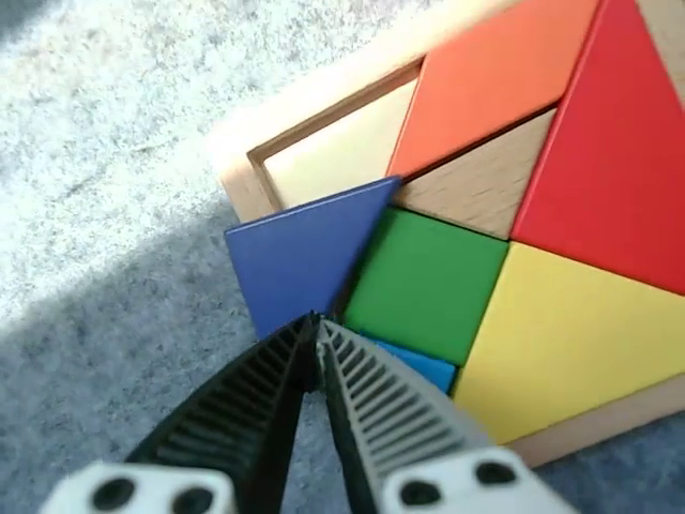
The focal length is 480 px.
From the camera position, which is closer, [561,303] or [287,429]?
[287,429]

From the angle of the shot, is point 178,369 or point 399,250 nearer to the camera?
point 399,250

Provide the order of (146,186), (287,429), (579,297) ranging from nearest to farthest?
(287,429) → (579,297) → (146,186)

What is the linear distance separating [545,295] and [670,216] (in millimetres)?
35

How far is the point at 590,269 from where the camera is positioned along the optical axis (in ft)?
0.403

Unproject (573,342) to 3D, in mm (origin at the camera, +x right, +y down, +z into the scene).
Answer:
(60, 22, 126)

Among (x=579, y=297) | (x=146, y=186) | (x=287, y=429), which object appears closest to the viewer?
(x=287, y=429)

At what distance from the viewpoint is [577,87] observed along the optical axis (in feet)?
0.387

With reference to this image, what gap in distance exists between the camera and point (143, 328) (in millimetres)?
151

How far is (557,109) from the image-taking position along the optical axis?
12.0 cm

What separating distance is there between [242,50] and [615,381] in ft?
0.442

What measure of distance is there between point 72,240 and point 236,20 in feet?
0.271

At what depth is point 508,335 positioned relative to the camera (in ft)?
0.418

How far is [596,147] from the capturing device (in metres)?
0.119

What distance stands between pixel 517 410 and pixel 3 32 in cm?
18.5

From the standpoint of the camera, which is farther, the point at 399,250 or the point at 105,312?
the point at 105,312

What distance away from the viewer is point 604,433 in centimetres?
12.8

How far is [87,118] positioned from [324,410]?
113 mm

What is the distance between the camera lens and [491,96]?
12.1cm

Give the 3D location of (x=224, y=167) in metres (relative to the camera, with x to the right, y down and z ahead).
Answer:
(-0.032, -0.025, 0.133)

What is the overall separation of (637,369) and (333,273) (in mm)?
82

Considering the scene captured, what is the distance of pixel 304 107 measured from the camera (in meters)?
0.129

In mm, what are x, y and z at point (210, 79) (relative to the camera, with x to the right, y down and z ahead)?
(-38, -51, 139)
